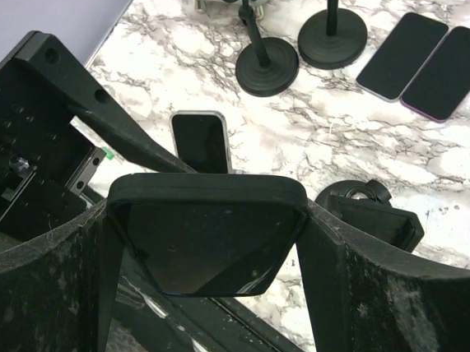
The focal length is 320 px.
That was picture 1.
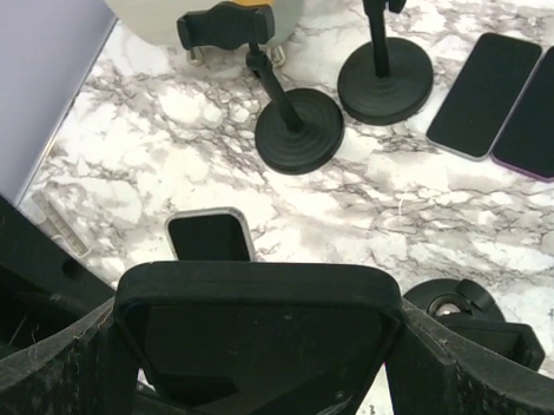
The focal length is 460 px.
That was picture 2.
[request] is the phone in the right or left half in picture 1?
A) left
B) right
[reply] B
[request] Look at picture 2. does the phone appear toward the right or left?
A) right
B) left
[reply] A
